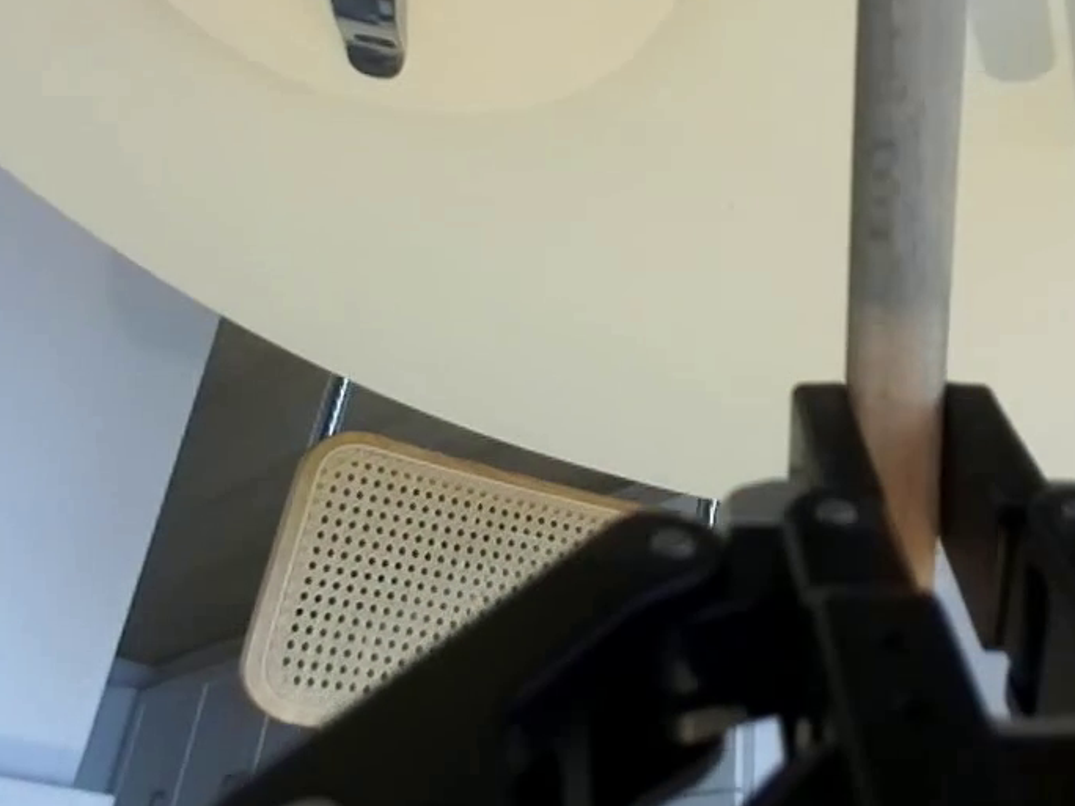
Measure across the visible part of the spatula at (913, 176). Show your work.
True size ≈ 1.3 cm
Opposite edges: (852, 173), (957, 179)
Size in the image = √((957 − 852)² + (179 − 173)²) = 105 px
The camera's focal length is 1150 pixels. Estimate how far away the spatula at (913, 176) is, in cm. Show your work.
Distance from the camera = focal length × true size / size in the image = 1150 × 1.3 / 105 = 14.2 cm
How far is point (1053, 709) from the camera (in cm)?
11.9
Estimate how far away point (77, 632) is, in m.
1.225
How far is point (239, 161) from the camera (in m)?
0.510
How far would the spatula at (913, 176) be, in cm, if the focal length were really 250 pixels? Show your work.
Distance from the camera = focal length × true size / size in the image = 250 × 1.3 / 105 = 3.1 cm
